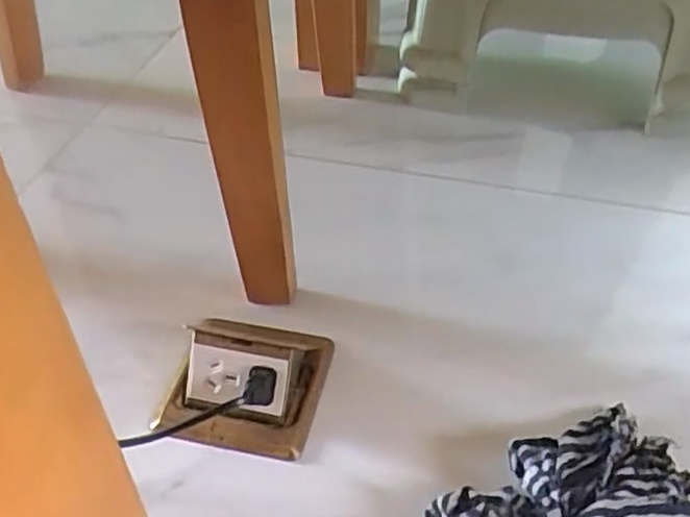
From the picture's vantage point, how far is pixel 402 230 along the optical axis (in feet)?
2.185

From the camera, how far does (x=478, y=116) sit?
0.809m

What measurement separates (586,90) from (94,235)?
0.550 m

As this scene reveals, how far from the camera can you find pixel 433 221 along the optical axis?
0.683 metres

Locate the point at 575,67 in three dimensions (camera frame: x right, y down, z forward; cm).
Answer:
(25.9, -21.4, 78.8)

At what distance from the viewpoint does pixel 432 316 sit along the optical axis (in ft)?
1.948

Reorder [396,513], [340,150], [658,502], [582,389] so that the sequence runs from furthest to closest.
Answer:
[340,150]
[582,389]
[396,513]
[658,502]

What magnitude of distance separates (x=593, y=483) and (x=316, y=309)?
254mm

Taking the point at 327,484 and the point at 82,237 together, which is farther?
the point at 82,237

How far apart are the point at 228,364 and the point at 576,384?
26.3cm

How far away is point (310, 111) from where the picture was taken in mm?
841

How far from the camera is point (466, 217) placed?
68.5 cm

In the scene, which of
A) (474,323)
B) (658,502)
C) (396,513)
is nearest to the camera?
(658,502)

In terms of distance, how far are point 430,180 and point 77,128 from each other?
0.409 m

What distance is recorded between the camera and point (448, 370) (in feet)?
1.811

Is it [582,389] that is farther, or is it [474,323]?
[474,323]

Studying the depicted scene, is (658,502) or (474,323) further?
(474,323)

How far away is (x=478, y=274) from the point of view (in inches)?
24.72

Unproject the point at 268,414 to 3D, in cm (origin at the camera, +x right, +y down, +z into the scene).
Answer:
(-5.5, 11.2, 50.7)

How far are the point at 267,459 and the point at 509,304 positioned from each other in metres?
0.239

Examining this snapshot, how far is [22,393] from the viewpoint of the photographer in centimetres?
23.9

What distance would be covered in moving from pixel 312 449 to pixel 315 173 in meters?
0.318

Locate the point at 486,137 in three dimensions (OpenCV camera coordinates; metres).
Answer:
(0.159, -0.137, 0.793)
